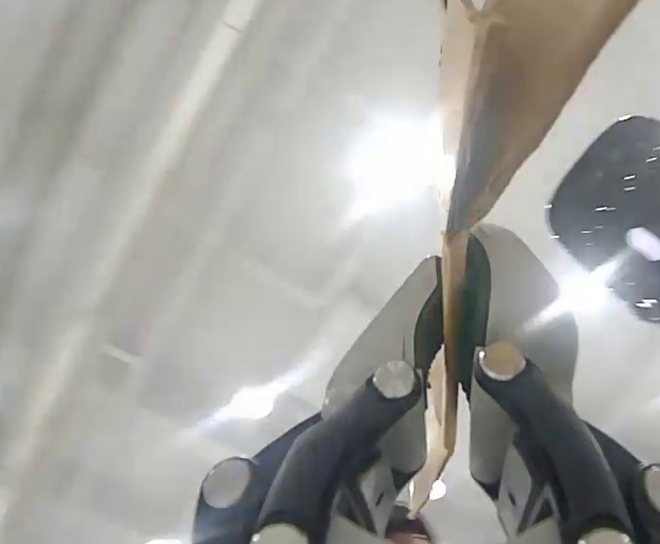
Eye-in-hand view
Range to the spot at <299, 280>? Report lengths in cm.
~426.0 centimeters
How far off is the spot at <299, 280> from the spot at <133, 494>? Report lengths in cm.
~296.7 centimeters
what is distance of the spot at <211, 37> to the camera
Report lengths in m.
~3.582 meters
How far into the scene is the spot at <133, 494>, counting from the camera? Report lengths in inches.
~202.5 inches
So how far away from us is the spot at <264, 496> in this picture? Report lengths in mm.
~76 millimeters
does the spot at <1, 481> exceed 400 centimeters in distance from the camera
yes
